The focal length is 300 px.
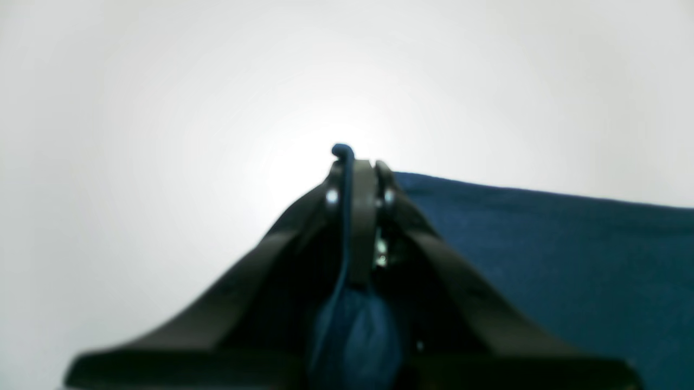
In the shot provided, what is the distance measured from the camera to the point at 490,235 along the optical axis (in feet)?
0.53

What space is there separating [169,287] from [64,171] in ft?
0.28

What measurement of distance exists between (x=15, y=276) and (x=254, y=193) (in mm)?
119

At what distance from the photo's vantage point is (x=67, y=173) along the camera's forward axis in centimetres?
14.9

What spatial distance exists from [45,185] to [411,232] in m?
0.18

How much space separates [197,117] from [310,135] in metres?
0.06

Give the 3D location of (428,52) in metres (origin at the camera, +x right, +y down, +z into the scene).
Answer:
(0.043, -0.084, 0.168)

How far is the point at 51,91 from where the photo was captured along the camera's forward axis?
0.523 feet

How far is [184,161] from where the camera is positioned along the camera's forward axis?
0.499 ft

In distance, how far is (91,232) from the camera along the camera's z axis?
0.467 feet

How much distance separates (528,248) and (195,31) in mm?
223

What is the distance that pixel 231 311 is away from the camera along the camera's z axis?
0.06 metres

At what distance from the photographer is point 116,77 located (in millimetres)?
162

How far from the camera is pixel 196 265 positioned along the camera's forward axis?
140mm

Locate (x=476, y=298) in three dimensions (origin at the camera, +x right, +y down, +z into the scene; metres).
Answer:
(0.026, 0.021, 0.062)

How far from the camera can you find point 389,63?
0.546ft

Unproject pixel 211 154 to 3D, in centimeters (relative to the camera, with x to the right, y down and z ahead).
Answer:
(-7.4, -2.3, 15.3)
